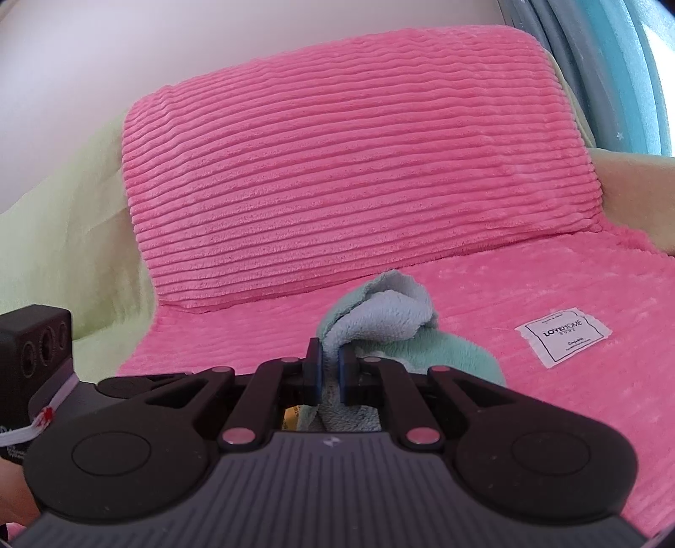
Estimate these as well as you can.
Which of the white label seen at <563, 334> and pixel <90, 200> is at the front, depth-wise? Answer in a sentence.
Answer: The white label seen at <563, 334> is closest.
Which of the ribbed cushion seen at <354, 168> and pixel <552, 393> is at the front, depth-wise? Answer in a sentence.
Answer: Pixel <552, 393> is closest.
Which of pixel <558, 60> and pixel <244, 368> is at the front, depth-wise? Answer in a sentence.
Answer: Pixel <244, 368> is closest.
